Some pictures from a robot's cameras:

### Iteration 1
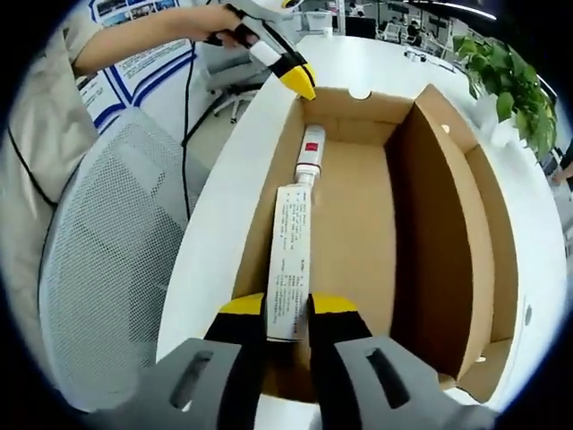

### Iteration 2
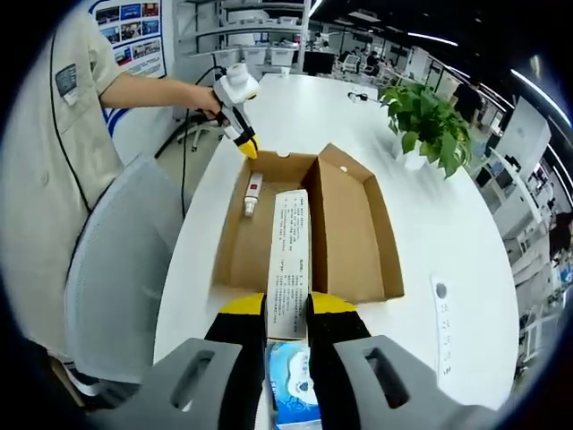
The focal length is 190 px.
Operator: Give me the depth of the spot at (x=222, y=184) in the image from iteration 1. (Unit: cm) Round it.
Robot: 25 cm.
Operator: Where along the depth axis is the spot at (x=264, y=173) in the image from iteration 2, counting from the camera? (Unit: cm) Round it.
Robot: I'd estimate 43 cm.
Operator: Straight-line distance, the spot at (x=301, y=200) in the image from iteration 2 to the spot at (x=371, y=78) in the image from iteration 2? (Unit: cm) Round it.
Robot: Best guess: 596 cm.
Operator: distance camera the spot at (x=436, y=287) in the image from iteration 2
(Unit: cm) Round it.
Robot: Somewhere near 31 cm.
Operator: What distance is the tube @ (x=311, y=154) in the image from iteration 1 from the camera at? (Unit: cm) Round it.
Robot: 21 cm or so.
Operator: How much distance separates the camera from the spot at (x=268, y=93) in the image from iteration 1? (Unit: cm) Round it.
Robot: 38 cm from the camera.
